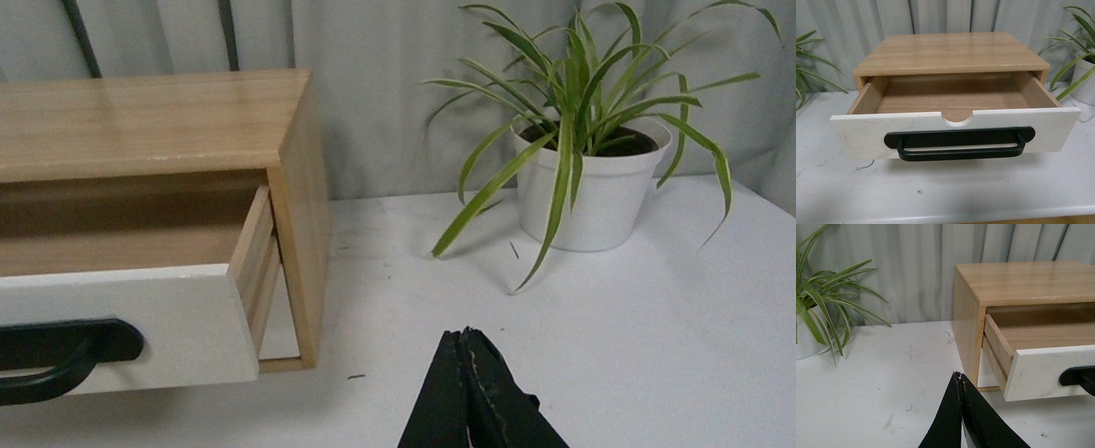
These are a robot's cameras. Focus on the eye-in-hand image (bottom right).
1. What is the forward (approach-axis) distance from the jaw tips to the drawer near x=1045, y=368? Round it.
4 inches
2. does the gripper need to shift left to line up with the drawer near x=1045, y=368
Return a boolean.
false
